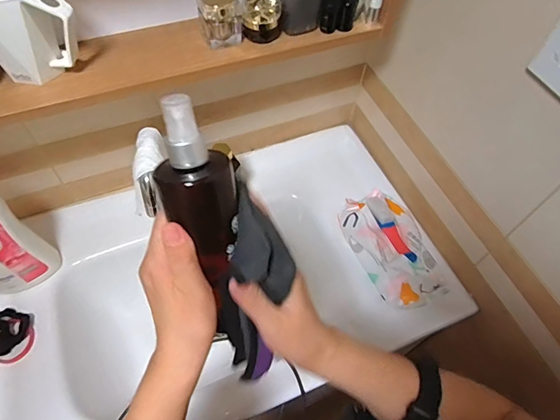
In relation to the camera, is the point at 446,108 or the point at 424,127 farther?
the point at 424,127

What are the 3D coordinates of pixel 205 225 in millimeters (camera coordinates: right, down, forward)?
(-55, 12, 299)

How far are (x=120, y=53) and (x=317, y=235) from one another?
0.459 meters

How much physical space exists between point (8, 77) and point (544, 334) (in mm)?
769

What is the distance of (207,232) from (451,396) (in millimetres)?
272

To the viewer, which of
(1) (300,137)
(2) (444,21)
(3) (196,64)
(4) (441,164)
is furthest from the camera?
(1) (300,137)

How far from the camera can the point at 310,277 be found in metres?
0.782

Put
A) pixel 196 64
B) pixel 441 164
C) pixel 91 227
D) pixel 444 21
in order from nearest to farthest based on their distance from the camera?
pixel 196 64 → pixel 444 21 → pixel 441 164 → pixel 91 227

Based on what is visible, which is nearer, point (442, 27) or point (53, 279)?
point (442, 27)

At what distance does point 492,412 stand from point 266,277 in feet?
0.790

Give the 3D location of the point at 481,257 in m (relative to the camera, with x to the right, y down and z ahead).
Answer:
(0.321, 0.076, 0.645)

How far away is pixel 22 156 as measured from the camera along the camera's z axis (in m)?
0.636

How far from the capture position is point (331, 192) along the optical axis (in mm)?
809

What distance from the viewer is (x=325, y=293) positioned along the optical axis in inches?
30.43

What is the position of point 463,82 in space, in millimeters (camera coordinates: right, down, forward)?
(257, -179, 567)

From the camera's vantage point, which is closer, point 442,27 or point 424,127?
point 442,27

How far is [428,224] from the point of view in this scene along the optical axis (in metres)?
0.762

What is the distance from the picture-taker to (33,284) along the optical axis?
0.677 metres

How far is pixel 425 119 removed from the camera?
0.667 meters

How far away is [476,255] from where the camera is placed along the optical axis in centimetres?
65.3

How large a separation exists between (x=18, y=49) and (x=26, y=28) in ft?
0.093

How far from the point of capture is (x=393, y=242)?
28.35 inches
